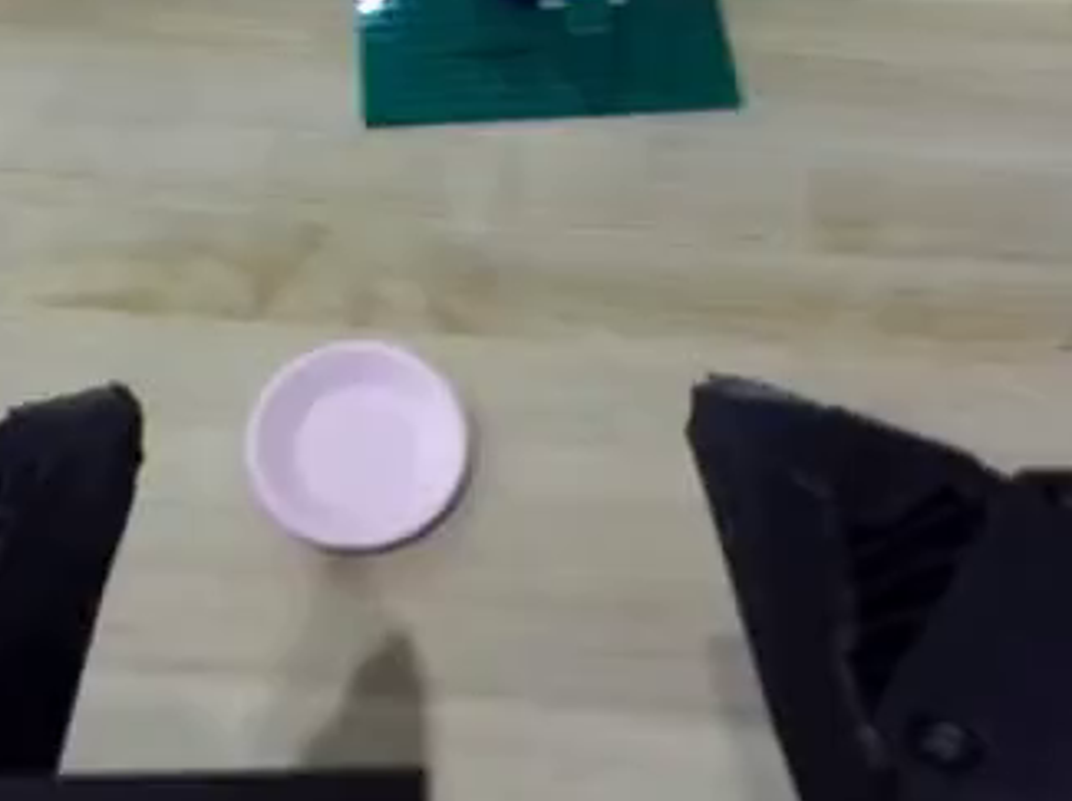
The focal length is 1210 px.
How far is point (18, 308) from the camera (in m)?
0.47
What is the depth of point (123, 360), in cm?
46.1
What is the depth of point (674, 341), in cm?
46.0
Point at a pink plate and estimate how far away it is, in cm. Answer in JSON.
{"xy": [357, 443], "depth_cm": 43.9}
